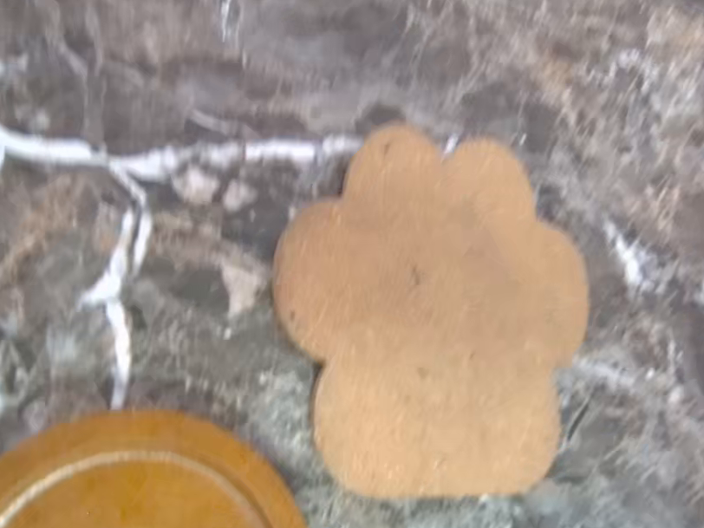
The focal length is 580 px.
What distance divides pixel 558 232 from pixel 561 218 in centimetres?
1.2

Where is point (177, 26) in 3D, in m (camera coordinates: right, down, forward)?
(-0.059, -0.075, 0.204)

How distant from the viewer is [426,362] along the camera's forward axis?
198mm

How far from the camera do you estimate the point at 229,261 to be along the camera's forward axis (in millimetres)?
194

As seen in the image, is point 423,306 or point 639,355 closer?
point 423,306

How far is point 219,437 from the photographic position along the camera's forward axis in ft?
0.564

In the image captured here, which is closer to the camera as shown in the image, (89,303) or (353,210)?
(89,303)

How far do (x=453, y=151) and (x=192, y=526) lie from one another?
0.480ft

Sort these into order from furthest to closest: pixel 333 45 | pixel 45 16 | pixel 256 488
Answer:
pixel 333 45
pixel 45 16
pixel 256 488

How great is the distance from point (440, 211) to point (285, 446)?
9.3 centimetres

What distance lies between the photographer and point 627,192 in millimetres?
241

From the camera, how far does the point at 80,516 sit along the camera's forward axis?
15.9 centimetres

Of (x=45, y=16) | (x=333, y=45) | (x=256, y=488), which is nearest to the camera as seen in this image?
(x=256, y=488)

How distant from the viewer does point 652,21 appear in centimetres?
26.0

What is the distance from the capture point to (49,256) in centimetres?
18.0

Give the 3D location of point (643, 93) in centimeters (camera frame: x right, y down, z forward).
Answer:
(12.4, -6.7, 25.2)

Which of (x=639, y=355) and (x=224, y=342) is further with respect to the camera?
(x=639, y=355)

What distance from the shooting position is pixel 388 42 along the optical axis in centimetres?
22.5

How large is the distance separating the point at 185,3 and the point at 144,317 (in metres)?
0.102

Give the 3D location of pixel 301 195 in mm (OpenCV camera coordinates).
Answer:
(-18, -22, 205)

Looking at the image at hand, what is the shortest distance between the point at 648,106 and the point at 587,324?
0.313ft

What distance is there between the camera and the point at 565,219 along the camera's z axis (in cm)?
23.1

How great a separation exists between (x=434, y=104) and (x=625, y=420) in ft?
0.442
